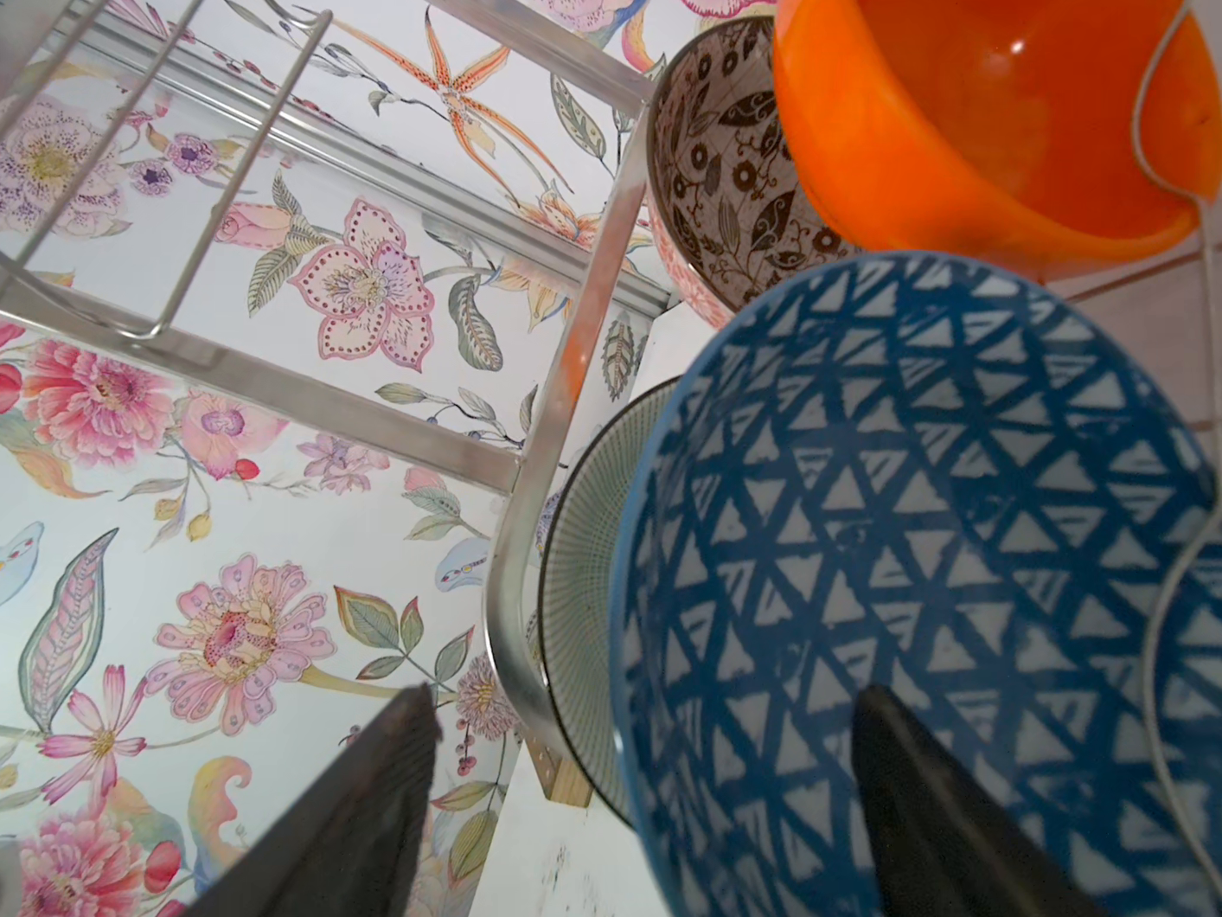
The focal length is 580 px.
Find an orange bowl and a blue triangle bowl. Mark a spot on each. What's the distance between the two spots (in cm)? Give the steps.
Orange bowl: at (996, 59), depth ≈ 16.6 cm
Blue triangle bowl: at (951, 526), depth ≈ 13.5 cm
Difference across the image ≈ 12.2 cm
Depth difference = 16.6 - 13.5 = 3.1 cm
Total distance = √(difference across the image² + depth difference²) = √(12.2² + 3.1²) = 12.6 cm
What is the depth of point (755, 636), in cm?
12.5
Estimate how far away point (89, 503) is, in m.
0.53
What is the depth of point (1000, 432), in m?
0.12
